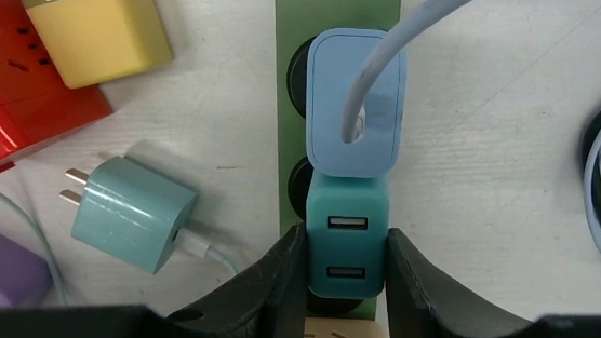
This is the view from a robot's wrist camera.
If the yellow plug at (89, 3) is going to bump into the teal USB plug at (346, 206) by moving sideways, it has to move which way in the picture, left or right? right
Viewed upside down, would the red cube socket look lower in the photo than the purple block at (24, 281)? yes
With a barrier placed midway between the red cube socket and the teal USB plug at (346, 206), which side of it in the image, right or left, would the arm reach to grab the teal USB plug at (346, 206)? right
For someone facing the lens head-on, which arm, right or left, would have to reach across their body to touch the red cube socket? left
